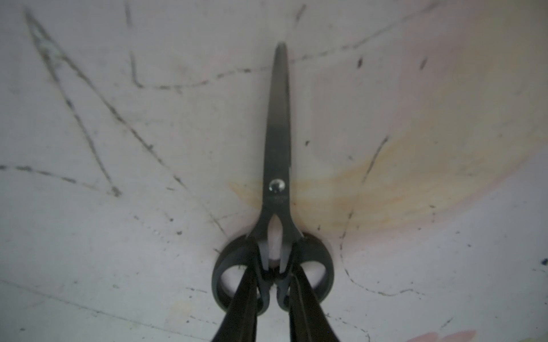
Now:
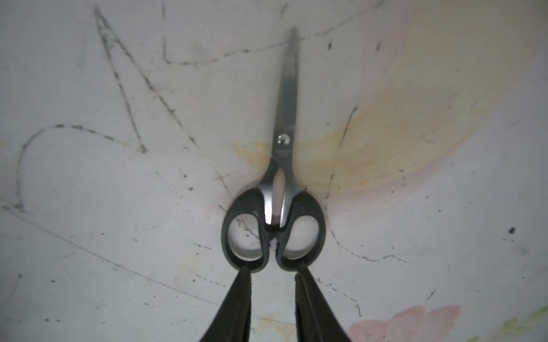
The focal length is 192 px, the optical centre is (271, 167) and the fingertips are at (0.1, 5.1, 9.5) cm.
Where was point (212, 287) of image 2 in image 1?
[208, 327]
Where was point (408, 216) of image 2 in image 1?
[433, 252]
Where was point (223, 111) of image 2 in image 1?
[216, 145]
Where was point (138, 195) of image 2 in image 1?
[115, 242]
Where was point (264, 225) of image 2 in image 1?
[261, 273]
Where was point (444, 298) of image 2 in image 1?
[460, 325]
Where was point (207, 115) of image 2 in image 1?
[195, 151]
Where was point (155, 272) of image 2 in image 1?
[143, 316]
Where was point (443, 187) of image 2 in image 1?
[477, 221]
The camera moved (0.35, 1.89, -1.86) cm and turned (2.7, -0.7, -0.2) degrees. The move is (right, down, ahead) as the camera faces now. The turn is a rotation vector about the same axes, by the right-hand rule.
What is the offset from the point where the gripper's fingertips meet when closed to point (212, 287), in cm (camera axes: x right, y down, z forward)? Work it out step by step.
Match in image 1: (208, 327)
Lens distortion: small
Corrected for the turn = (208, 327) rotated by (-2.7, 0.7, 0.2) degrees = (207, 342)
Shift in y = 342 - 287 = 55 px
Pixels from centre = 342 - 167 = 175 px
Depth = (focal length · move down - pixels from centre · move ahead) / shift = (192 · 1.89 - 175 · (-1.86)) / 55 = (362.88 - (-325.5)) / 55 = 688.38 / 55 = 12.5 cm
Right of the camera ≈ -3.8 cm
Down from the camera ≈ 7.3 cm
From the fingertips = (right, down, depth) - fingertips = (-3.8, 7.3, 12.5) - (0.1, 5.1, 9.5) = (-3.9, 2.2, 3.0) cm
Between the fingers? no
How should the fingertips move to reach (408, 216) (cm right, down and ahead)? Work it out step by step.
Match in image 1: (433, 252)
Lens distortion: small
Corrected for the turn = (433, 252) rotated by (-2.7, 0.7, 0.2) degrees = (440, 265)
Shift in y = 265 - 216 = 49 px
Pixels from centre = 265 - 167 = 98 px
Depth = (focal length · move down - pixels from centre · move ahead) / shift = (192 · 1.89 - 98 · (-1.86)) / 49 = (362.88 - (-182.28)) / 49 = 545.16 / 49 = 11.1 cm
Right of the camera = (x - centre x) · depth / focal length = (408 - 271) · 11.1 / 192 = 7.9 cm
Down from the camera = (y - centre y) · depth / focal length = (216 - 167) · 11.1 / 192 = 2.8 cm
From the fingertips = (right, down, depth) - fingertips = (7.9, 2.8, 11.1) - (0.1, 5.1, 9.5) = (7.8, -2.3, 1.6) cm
Between the fingers? no
